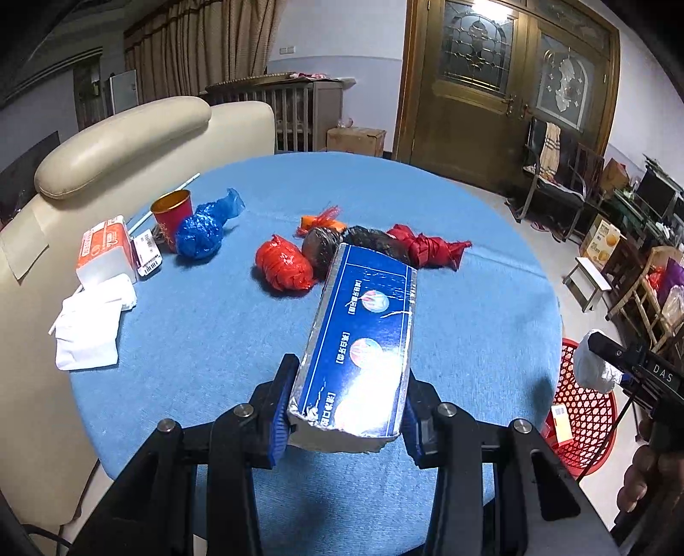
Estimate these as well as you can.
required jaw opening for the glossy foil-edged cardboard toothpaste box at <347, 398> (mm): 39
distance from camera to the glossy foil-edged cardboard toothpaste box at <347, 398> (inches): 3.3
